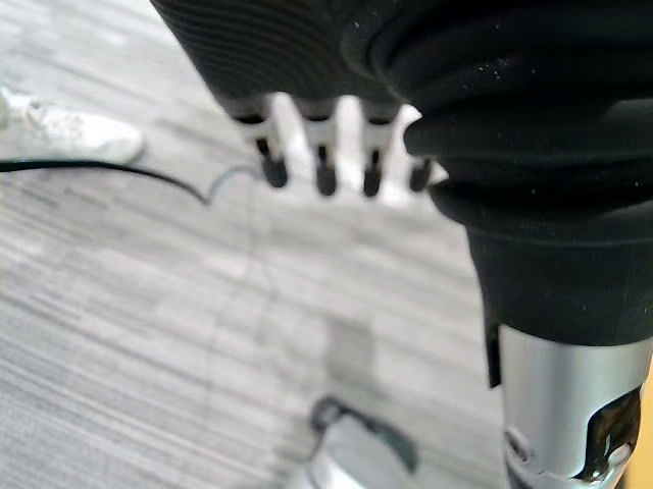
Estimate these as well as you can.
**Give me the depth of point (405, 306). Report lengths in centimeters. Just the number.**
55.0

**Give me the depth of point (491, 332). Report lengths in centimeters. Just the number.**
7.9

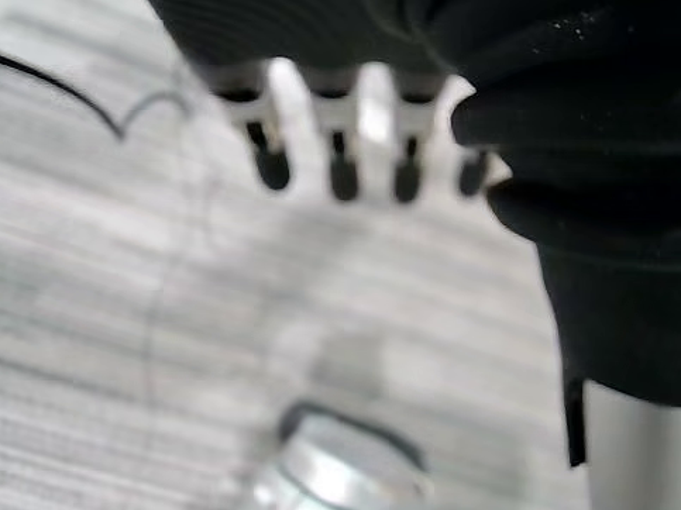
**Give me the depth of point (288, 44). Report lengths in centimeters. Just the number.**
13.8

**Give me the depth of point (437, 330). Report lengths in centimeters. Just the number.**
53.0

